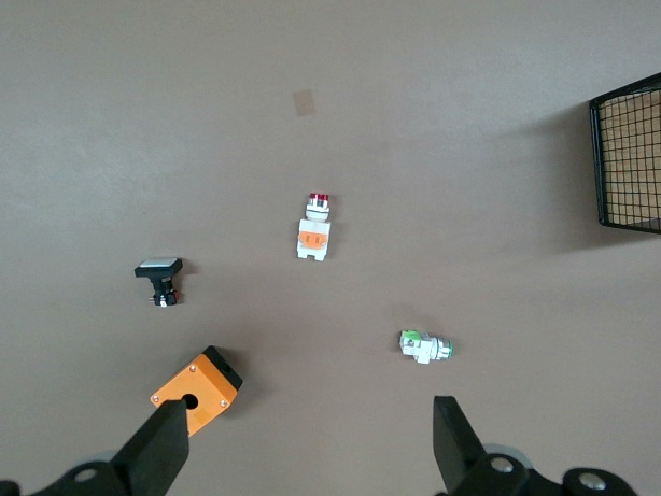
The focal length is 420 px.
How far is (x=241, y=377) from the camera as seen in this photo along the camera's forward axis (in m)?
0.581

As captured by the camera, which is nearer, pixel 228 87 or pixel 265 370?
pixel 228 87

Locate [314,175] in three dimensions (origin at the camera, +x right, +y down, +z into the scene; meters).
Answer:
(-0.020, -0.092, 0.534)

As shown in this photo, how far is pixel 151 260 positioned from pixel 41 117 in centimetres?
23.1

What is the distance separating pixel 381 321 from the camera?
21.91 inches

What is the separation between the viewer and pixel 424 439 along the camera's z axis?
57.7 centimetres

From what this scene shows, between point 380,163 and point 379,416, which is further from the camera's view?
point 379,416

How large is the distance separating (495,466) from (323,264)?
0.452 metres

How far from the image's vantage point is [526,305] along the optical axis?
54.2 centimetres

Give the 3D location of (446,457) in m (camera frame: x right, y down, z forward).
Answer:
(0.037, 0.066, 0.130)

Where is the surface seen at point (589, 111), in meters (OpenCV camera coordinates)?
(0.319, -0.168, 0.503)

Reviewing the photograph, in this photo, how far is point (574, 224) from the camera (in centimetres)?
52.3

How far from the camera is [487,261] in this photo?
53.7 cm

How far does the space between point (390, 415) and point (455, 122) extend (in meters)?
0.401

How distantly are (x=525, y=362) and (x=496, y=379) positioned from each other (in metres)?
0.045

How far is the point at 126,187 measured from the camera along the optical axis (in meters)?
0.550

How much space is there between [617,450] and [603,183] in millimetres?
368

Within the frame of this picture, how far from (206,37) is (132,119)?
140 mm

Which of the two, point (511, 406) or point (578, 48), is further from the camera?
point (511, 406)

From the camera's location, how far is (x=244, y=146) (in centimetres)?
53.3

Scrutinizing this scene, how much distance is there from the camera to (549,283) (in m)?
0.536
